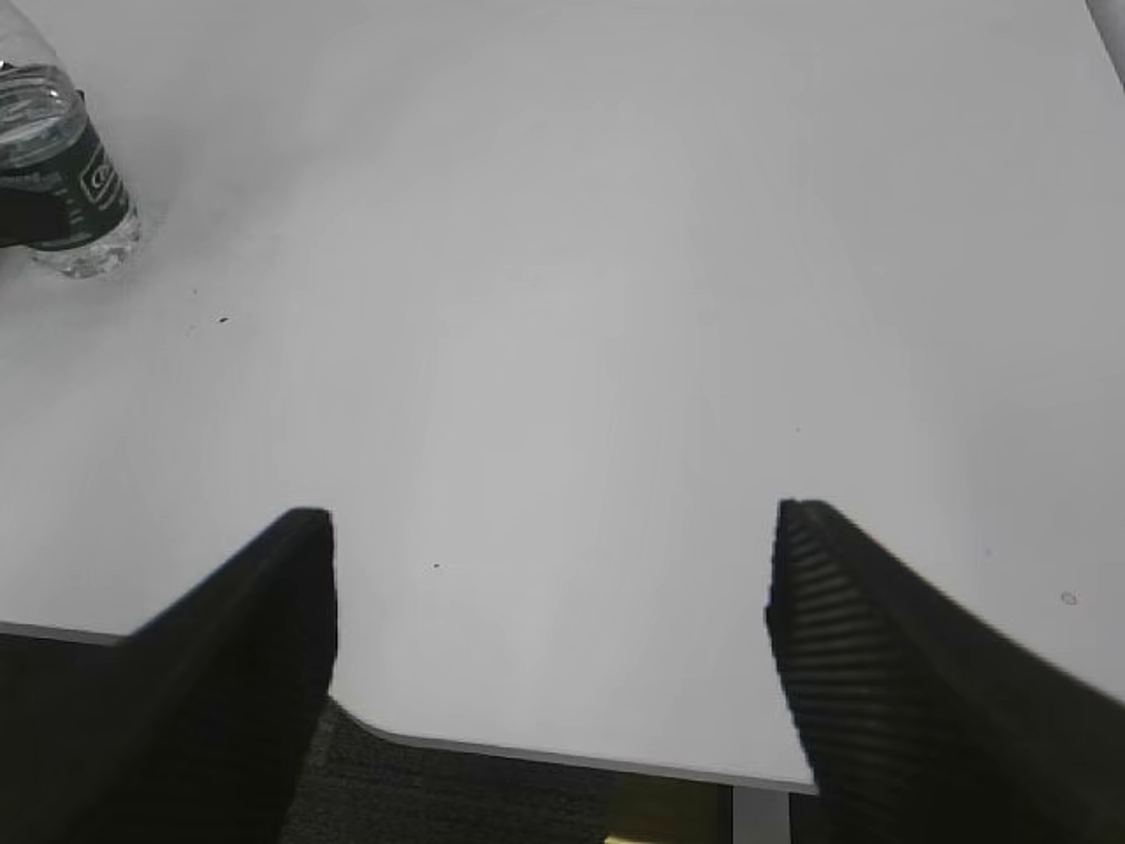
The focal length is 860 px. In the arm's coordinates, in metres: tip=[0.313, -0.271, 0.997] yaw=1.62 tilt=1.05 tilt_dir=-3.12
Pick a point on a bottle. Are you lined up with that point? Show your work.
Bottle: at (53, 153)
Spot straight below the gripper: (520, 835)
Error right in the picture ≈ -0.214 m
Error up in the picture ≈ 0.269 m
Picture right, in the arm's axes = (cos(yaw), sin(yaw)) = (cos(1.62), sin(1.62)) = (-0.049, 0.999)
Picture up, in the arm's axes = (-sin(yaw), cos(yaw)) = (-0.999, -0.049)
Move = error right × picture right + error up × picture up = -0.214 × (-0.049, 0.999) + 0.269 × (-0.999, -0.049) = (-0.258, -0.227) m
New position = tip + move = (0.313, -0.271) + (-0.258, -0.227) = (0.055, -0.498) m
Distance to move = √((-0.258)² + (-0.227)²) = 0.344 m
Lined up (within 0.02 m)? 0.344 ≥ 0.02, so no
